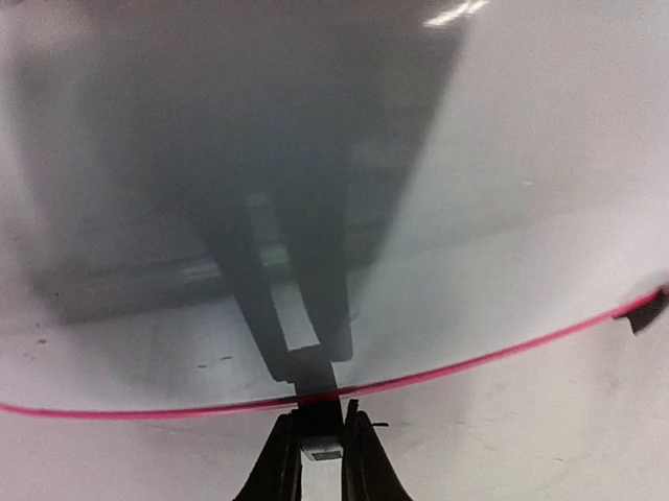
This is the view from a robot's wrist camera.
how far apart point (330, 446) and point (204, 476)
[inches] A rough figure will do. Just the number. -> 3
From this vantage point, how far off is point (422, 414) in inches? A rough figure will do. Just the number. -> 5
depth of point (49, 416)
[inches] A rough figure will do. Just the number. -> 4
